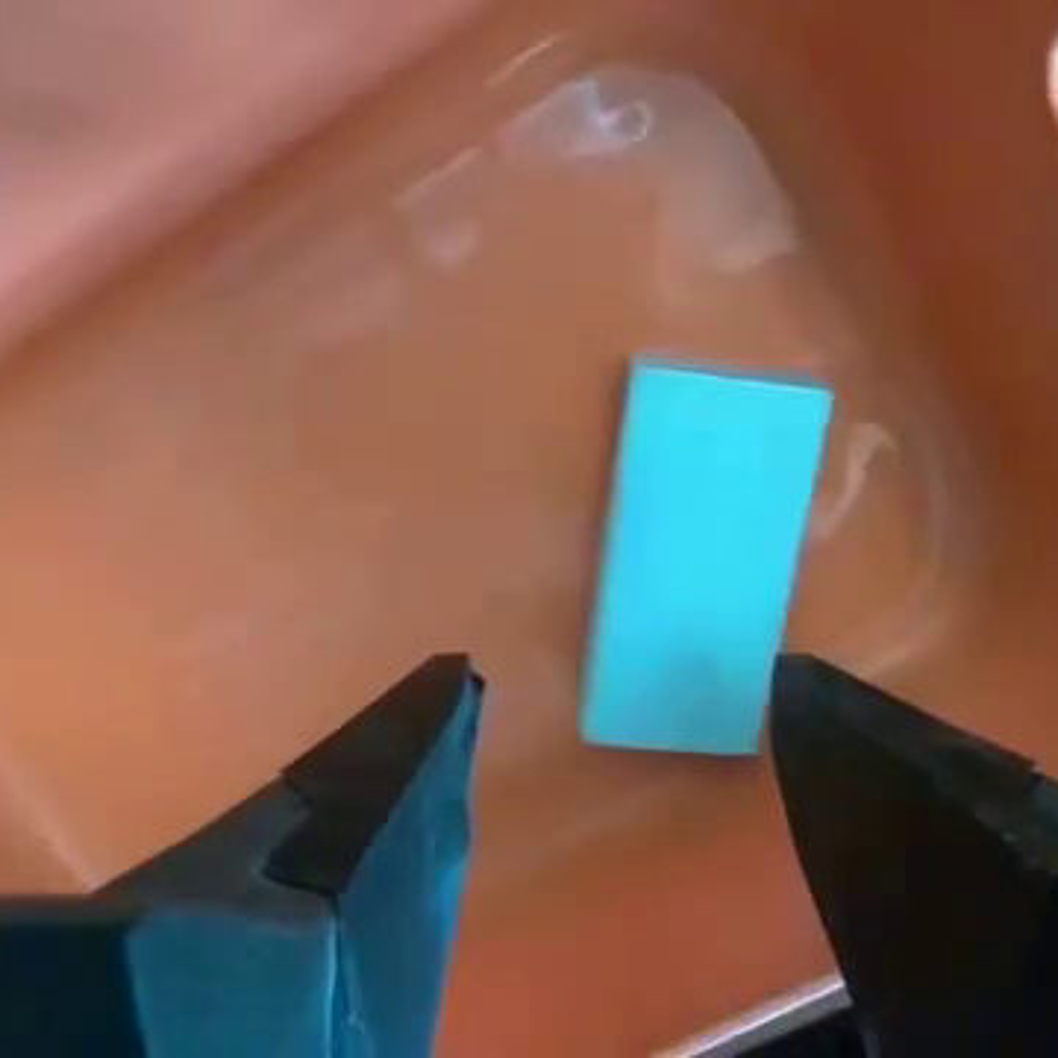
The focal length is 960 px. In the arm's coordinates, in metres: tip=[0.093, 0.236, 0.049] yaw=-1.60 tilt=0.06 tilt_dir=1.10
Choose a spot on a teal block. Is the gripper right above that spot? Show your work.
Teal block: pixel (706, 598)
Going straight down, the gripper lands at: (625, 561)
Offset right in the picture ≈ 0.013 m
Offset up in the picture ≈ -0.006 m
Picture right, in the arm's axes = (cos(yaw), sin(yaw)) = (cos(-1.60), sin(-1.60)) = (-0.029, -1.000)
Picture up, in the arm's axes = (-sin(yaw), cos(yaw)) = (1.000, -0.029)
Move = offset right × picture right + offset up × picture up = 0.013 × (-0.029, -1.000) + (-0.006) × (1.000, -0.029) = (-0.006, -0.013) m
New position = tip + move = (0.093, 0.236) + (-0.006, -0.013) = (0.087, 0.223) m
Length of the move = √((-0.006)² + (-0.013)²) = 0.014 m
Lined up (within 0.02 m)? 0.014 < 0.02, so yes
